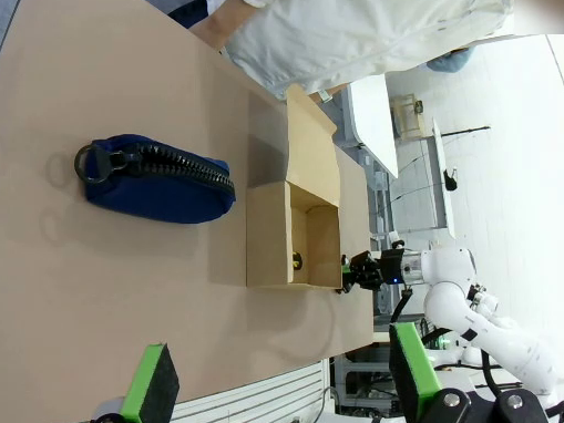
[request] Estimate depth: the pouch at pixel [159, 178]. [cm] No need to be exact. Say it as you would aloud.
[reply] Forty-five centimetres
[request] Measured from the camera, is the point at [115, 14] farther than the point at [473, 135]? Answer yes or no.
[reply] No
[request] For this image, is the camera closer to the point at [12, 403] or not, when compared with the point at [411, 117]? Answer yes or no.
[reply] Yes
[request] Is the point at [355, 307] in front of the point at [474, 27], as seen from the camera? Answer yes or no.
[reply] No
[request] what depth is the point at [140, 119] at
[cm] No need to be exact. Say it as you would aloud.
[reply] Fifty-three centimetres
